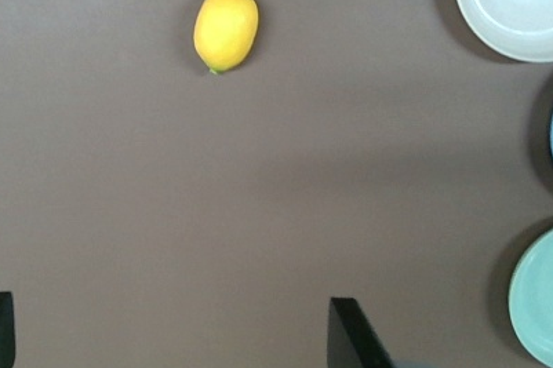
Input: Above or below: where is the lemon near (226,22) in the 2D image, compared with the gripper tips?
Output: Above
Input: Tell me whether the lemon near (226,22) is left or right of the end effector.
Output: Right
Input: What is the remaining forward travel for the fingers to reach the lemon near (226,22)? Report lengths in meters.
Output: Approximately 0.372 meters
